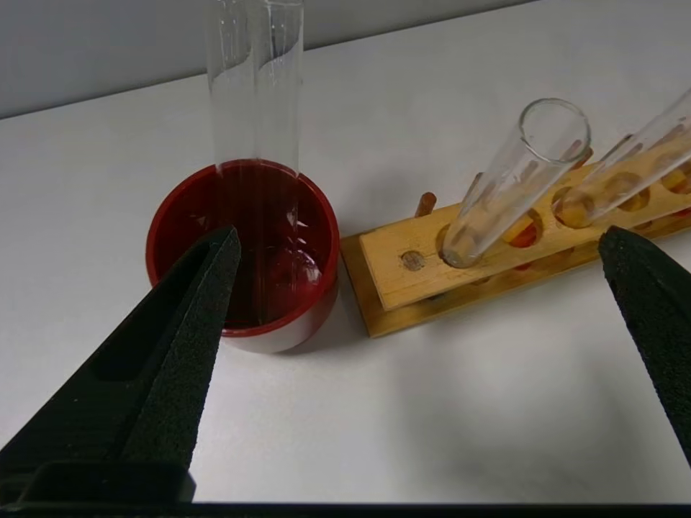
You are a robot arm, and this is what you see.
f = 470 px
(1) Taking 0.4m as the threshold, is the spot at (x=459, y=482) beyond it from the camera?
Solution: no
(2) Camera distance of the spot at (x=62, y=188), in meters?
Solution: 0.322m
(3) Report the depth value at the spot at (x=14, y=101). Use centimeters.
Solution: 32.9cm
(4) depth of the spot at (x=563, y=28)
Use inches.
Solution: 14.2in
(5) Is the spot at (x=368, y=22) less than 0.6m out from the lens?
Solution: yes
